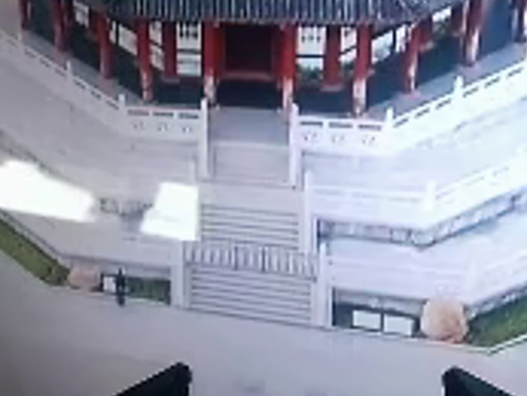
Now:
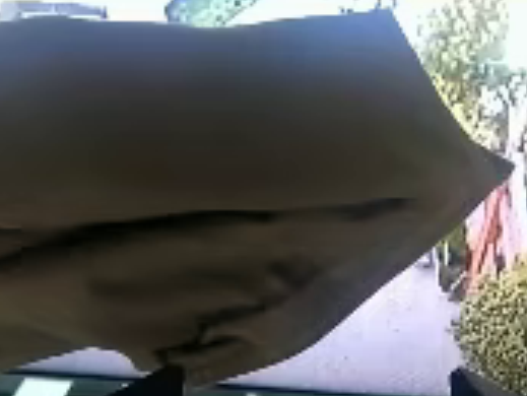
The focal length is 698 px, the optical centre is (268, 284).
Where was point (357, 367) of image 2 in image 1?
out of view
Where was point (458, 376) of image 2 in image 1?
on the gripper
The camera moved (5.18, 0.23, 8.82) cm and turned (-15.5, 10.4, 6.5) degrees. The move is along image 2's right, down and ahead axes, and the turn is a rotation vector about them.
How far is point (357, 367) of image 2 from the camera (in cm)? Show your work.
Match in image 1: out of view, so can't triangulate
Depth by eye ≈ 33.6 cm
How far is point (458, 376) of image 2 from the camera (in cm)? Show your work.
Match in image 1: it moves with the camera, so can't triangulate
Depth by eye ≈ 16.3 cm
